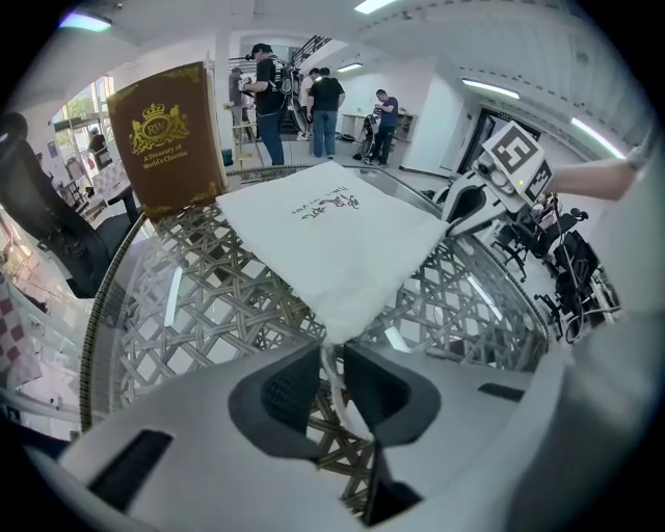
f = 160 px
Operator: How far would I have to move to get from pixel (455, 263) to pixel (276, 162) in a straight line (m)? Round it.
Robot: 2.59 m
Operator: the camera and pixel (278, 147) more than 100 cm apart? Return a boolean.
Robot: true
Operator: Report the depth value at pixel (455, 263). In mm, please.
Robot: 209 mm
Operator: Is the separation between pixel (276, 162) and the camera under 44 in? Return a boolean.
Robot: false
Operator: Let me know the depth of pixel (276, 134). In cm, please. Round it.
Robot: 176 cm
